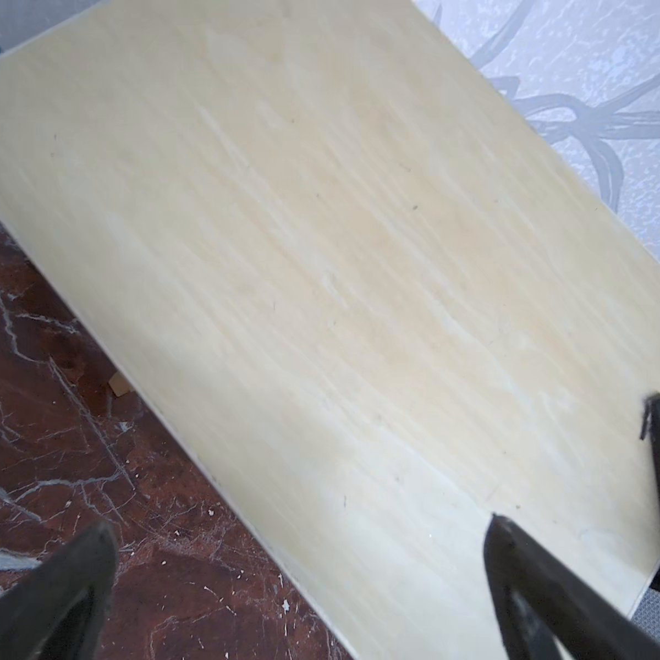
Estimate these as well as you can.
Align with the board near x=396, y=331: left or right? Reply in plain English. Right, that's it.
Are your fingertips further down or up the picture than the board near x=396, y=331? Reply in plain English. In the picture, the fingertips appear further down.
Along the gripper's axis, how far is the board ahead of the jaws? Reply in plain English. About 11.9 cm along the axis.
